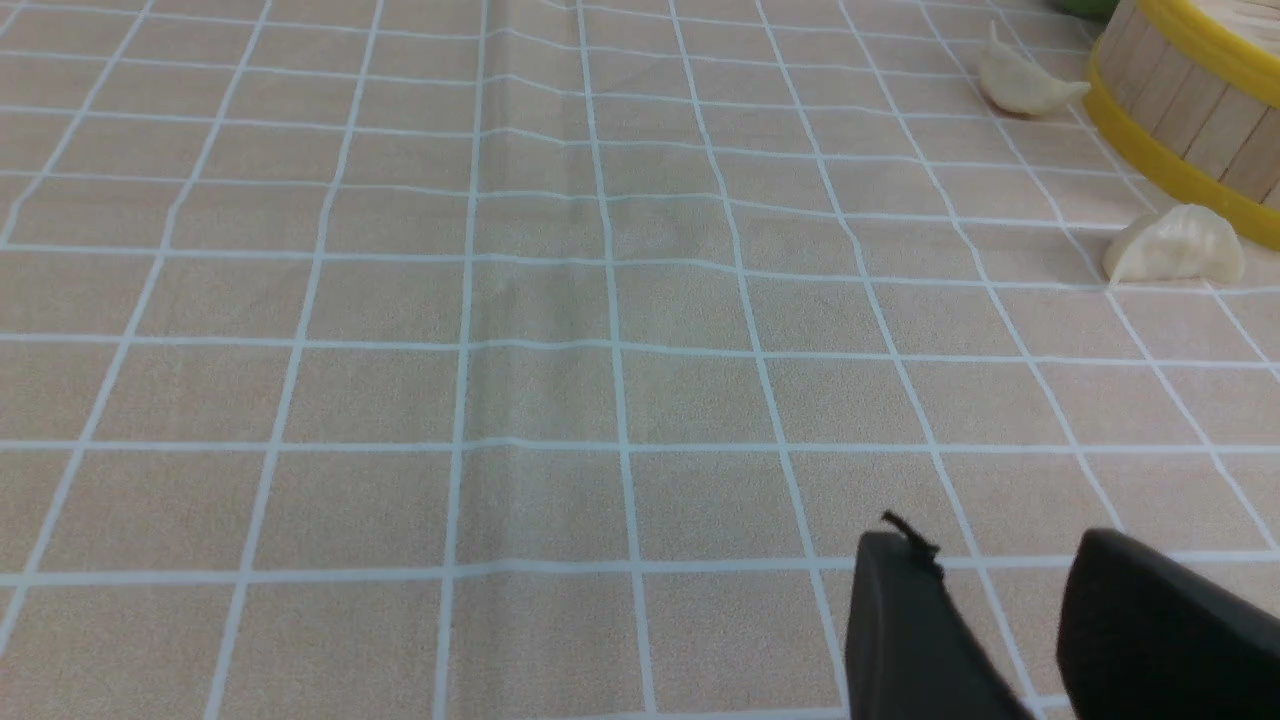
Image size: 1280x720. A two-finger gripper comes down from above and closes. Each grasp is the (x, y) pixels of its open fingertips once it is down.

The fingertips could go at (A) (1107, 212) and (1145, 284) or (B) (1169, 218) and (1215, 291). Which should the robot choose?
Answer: B

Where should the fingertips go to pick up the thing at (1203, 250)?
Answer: [[1147, 208], [1215, 301]]

